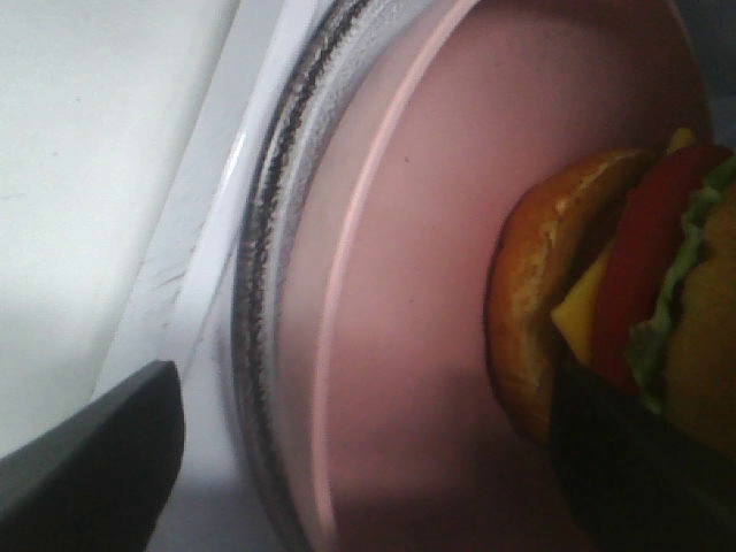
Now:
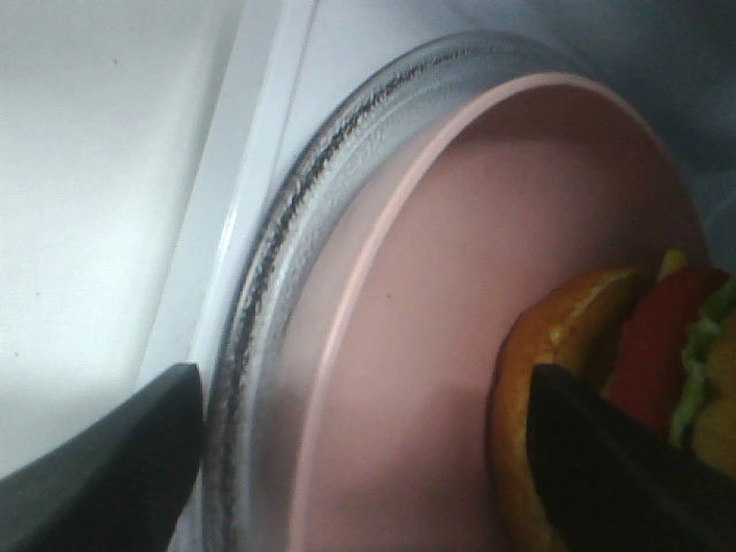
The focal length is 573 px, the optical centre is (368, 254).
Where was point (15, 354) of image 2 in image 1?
[55, 144]
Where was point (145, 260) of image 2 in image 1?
[181, 76]
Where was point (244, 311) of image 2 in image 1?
[288, 112]
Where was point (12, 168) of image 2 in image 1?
out of view
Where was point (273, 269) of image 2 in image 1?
[319, 75]
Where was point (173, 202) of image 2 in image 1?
[211, 22]
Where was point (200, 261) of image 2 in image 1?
[245, 64]
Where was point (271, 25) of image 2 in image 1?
out of view
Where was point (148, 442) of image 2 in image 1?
on the gripper
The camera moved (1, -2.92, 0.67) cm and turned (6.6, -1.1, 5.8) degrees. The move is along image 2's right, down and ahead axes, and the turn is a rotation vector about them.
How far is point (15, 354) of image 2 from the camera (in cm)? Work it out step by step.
Match in image 1: (55, 144)
Lens distortion: small
Corrected for the turn = (55, 144) rotated by (-6.6, 1.1, -5.8) degrees = (67, 243)
Shift in y = 243 − 354 = -111 px
Pixels from centre = 243 − 254 = -11 px
Depth = (focal length × move down − pixels from centre × move ahead) / shift = (573 × (-2.92) − (-11) × 0.67) / (-111) = (-1673.16 − (-7.37)) / (-111) = -1665.79 / (-111) = 15.0 cm
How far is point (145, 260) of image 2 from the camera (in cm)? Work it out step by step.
Match in image 1: (181, 76)
Lens distortion: small
Corrected for the turn = (181, 76) rotated by (-6.6, 1.1, -5.8) degrees = (185, 165)
Shift in y = 165 − 260 = -95 px
Pixels from centre = 165 − 254 = -89 px
Depth = (focal length × move down − pixels from centre × move ahead) / shift = (573 × (-2.92) − (-89) × 0.67) / (-95) = (-1673.16 − (-59.63)) / (-95) = -1613.53 / (-95) = 17.0 cm
